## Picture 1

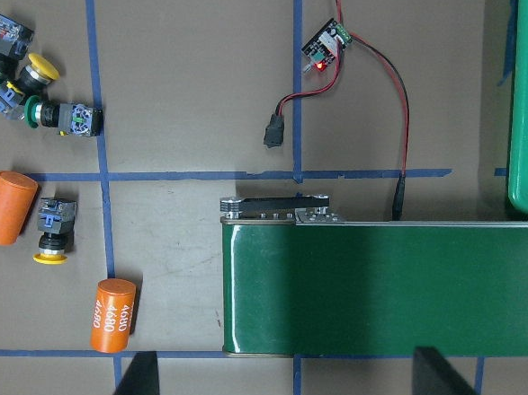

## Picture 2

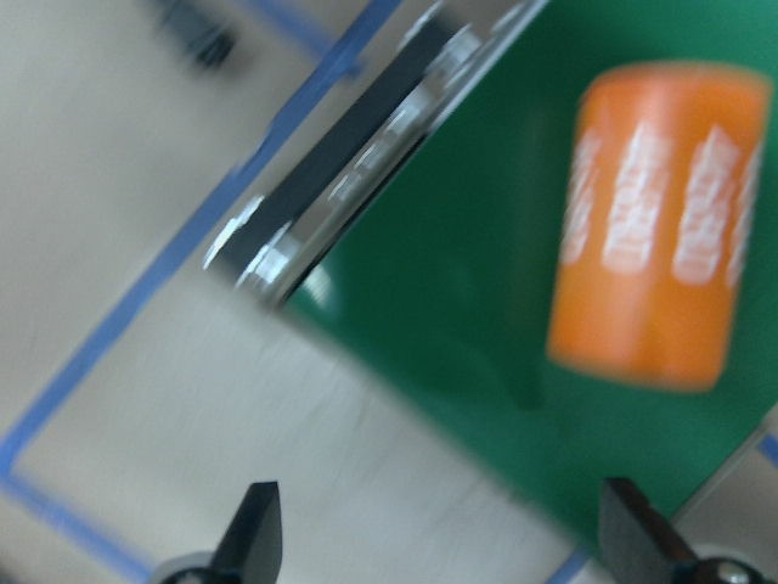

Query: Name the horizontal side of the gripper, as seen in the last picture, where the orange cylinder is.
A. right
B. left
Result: A
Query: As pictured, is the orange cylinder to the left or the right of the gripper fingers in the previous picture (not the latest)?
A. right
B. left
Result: B
